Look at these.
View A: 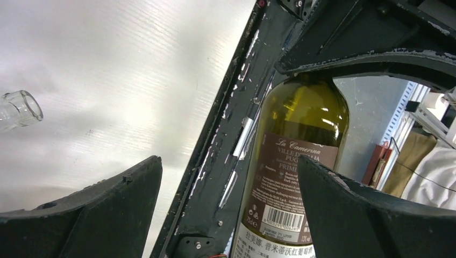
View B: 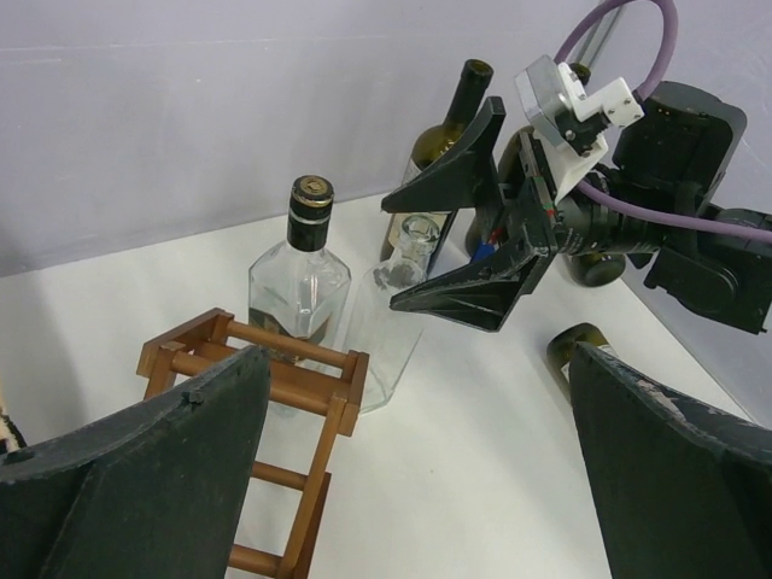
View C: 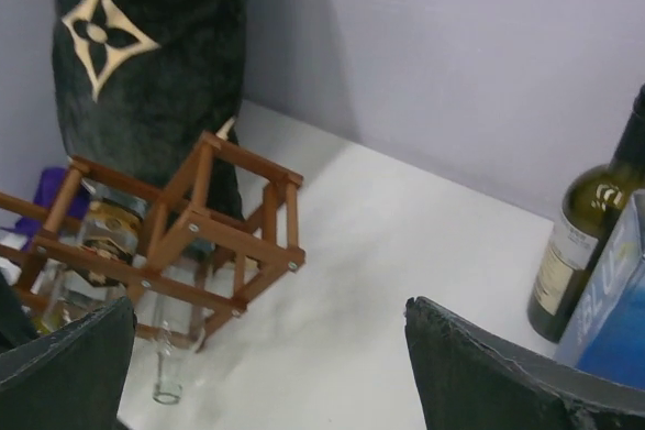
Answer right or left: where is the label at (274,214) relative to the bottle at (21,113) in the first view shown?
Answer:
right
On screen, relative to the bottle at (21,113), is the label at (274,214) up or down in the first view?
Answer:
down
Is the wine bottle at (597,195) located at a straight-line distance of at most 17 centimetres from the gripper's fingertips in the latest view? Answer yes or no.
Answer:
No.
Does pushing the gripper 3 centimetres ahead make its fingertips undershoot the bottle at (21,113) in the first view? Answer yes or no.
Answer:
Yes.
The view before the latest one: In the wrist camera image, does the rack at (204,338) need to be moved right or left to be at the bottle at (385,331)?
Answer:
right
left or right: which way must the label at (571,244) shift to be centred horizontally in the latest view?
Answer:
left
